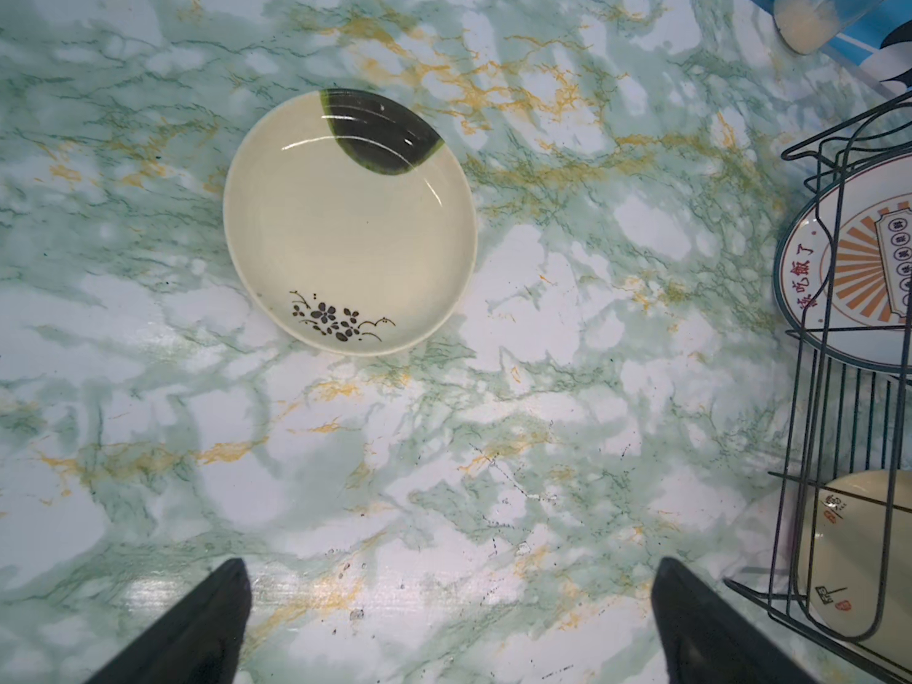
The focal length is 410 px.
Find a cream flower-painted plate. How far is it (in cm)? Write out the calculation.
Location: (347, 198)
Endpoints: (224, 222), (475, 222)
Size in the image = 475 − 224 = 251 px
Actual size ≈ 15.2 cm
Distance = focal length × actual size ÷ size in the image = 410 × 15.2 ÷ 251 = 24.8 cm
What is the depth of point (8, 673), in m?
0.205
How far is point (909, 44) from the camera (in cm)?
46.5
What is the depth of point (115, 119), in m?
0.224
